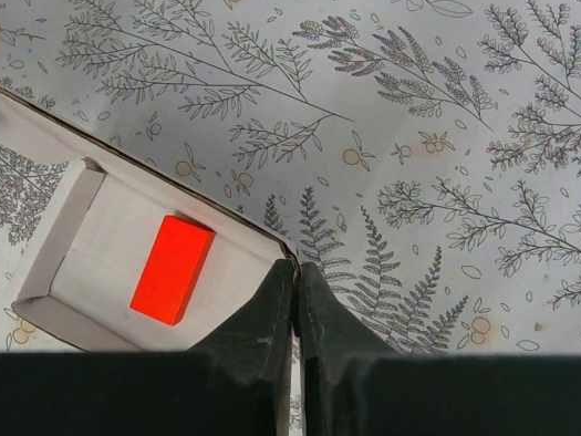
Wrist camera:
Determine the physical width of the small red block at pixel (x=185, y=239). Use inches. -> Roughly 1.0 in.
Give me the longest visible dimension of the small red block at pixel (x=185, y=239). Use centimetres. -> Roughly 5.1 cm.
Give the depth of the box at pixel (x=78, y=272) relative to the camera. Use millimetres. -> Roughly 256 mm.
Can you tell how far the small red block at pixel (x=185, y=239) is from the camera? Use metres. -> Roughly 0.236 m.
